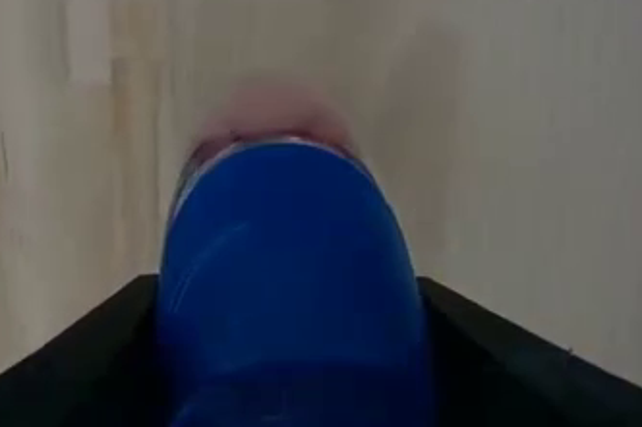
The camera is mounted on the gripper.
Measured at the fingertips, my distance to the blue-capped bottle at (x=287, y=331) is 29 mm.
